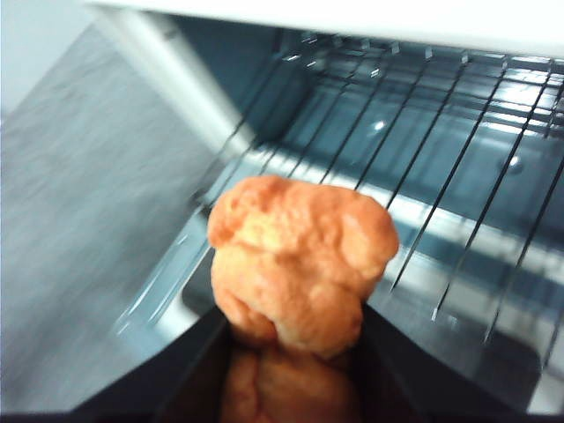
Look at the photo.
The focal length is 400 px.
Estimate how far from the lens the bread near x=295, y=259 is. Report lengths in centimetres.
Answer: 9.3
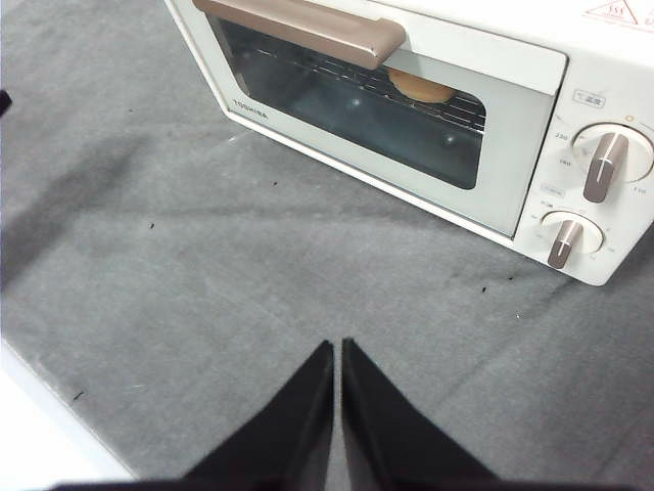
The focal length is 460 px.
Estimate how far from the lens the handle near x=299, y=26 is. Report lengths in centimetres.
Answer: 25.1
